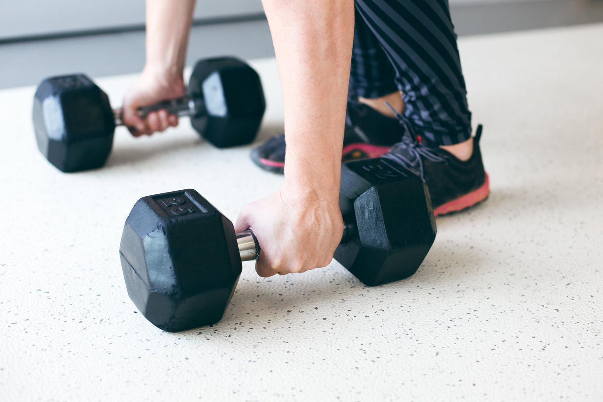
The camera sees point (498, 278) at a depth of 77 centimeters.
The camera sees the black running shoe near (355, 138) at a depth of 101 centimeters.
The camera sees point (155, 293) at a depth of 66 centimeters.
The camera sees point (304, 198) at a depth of 70 centimeters.
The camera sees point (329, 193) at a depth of 71 centimeters.
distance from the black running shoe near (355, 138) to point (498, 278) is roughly 31 centimeters
